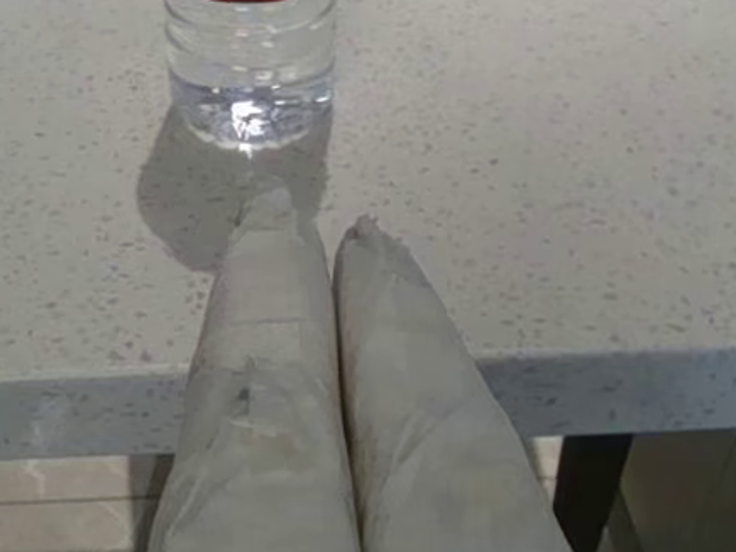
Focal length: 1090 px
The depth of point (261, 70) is 371 millimetres.
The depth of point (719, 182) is 378 millimetres.
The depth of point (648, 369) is 317 millimetres.
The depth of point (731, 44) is 446 millimetres.
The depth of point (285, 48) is 367 millimetres.
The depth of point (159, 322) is 314 millimetres.
